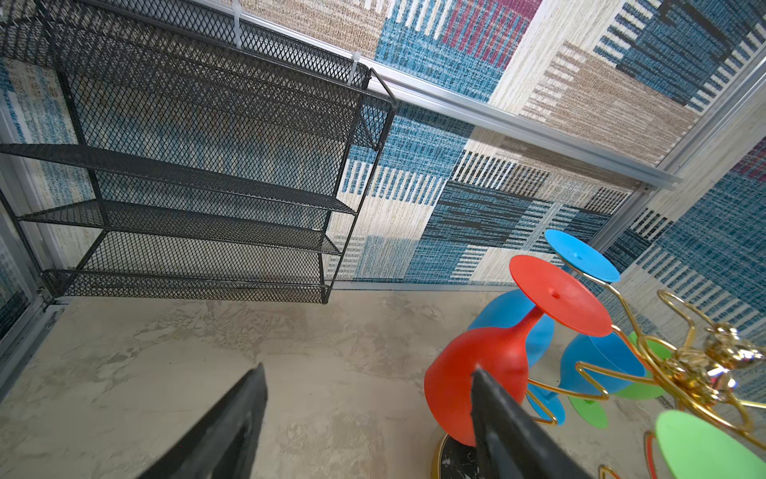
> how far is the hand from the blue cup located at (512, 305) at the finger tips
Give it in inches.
11.7 inches.
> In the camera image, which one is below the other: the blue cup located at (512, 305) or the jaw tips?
The jaw tips.
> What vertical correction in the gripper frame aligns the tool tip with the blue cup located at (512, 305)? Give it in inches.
5.3 inches down.
